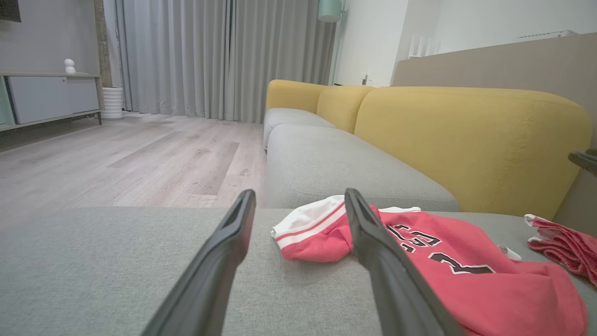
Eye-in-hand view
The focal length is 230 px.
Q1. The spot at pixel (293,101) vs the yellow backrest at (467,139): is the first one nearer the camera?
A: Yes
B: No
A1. B

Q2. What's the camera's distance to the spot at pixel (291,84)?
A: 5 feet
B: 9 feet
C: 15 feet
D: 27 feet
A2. B

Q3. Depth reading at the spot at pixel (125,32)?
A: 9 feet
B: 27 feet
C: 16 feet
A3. A

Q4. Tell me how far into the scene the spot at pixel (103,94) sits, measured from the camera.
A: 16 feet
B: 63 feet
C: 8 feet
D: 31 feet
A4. C

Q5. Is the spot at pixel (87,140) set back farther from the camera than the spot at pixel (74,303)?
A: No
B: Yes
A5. B

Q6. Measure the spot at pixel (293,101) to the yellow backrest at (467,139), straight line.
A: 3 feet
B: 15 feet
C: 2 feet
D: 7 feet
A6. D

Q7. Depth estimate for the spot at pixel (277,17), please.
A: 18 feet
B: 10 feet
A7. B

